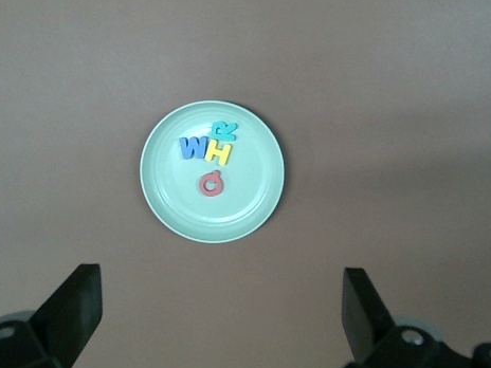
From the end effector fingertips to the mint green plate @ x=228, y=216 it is 43.4 centimetres.
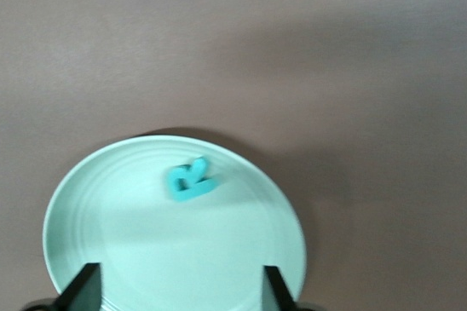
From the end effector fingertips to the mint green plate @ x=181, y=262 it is 11.4 centimetres.
